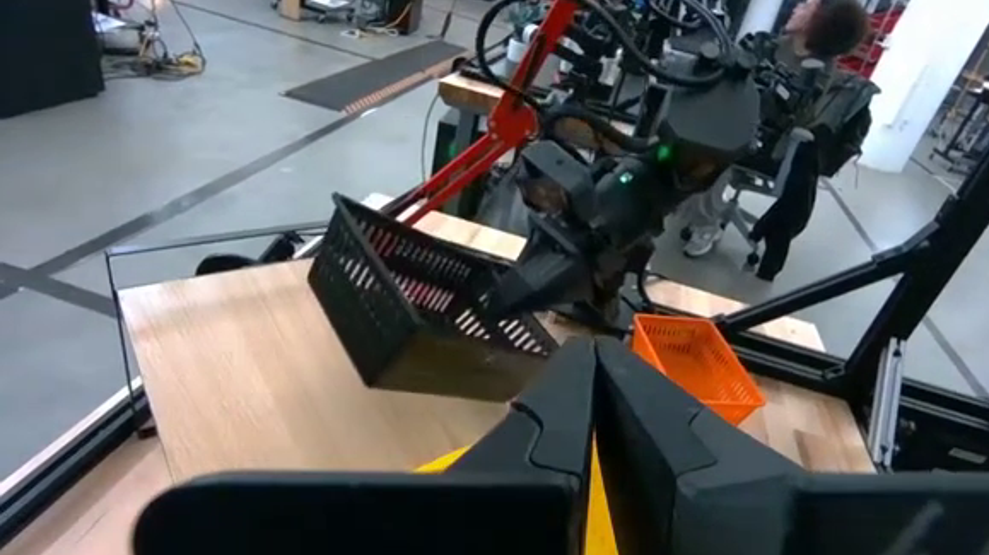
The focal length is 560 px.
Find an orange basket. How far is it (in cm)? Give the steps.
Pixel: (677, 342)
Edge pixels: (642, 314), (762, 404)
Apparent size = √((762 − 642)² + (404 − 314)²) = 150 px
True size ≈ 17.9 cm
Distance = focal length × true size ÷ apparent size = 560 × 17.9 ÷ 150 = 66.8 cm
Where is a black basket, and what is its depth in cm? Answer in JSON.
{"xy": [438, 354], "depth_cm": 33.9}
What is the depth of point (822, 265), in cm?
300.0
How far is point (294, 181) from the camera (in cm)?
266.2
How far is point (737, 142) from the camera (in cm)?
39.3
